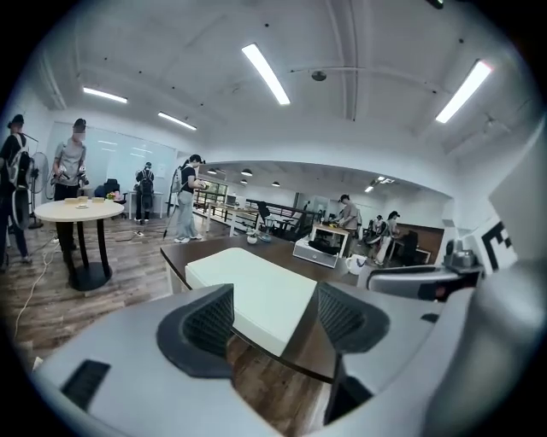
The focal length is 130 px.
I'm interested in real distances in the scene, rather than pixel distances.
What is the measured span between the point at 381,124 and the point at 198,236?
4.852 meters

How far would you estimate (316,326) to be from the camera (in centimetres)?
27.0

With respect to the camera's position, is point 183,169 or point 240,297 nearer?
point 240,297

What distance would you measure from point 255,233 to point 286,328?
65.4 cm

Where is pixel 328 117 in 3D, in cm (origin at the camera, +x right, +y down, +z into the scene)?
(128.3, -251.4, 253.7)

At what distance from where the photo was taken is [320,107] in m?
2.383

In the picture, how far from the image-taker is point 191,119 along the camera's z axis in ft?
11.351

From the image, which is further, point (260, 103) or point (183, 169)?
point (260, 103)

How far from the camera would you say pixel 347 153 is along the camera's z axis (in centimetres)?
248.9

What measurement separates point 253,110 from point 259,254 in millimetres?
4126

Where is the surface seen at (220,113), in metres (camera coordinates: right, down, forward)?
(-1.814, -3.451, 3.301)

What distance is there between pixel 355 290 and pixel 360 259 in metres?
0.673

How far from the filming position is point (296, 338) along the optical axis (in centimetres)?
22.8

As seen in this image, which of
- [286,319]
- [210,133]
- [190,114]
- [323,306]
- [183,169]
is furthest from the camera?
[210,133]

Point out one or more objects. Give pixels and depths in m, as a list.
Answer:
- box (255, 294): 0.284 m

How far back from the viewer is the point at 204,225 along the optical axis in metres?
3.565

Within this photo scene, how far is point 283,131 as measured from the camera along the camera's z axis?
3.081 m

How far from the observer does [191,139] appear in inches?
156.02
